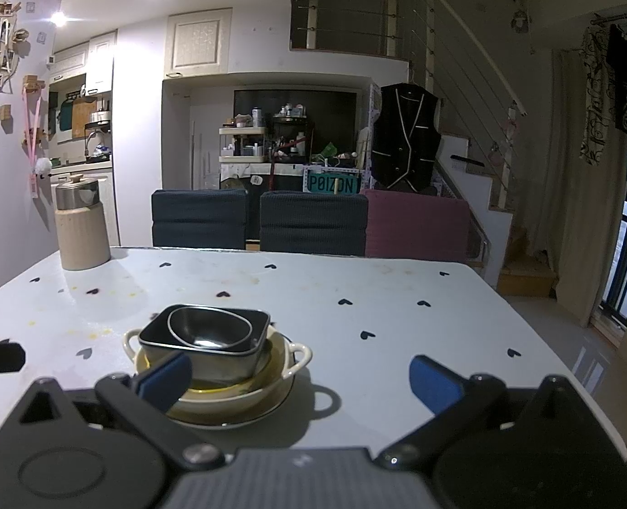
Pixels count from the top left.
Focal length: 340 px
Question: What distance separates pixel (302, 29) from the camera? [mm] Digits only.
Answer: 1758

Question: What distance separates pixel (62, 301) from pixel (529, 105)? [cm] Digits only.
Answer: 294.3

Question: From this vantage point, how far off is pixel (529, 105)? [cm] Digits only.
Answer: 204.2

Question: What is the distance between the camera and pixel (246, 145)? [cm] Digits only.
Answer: 219.2

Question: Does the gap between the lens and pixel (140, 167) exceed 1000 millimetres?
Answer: yep

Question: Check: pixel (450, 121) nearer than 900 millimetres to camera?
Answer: nope

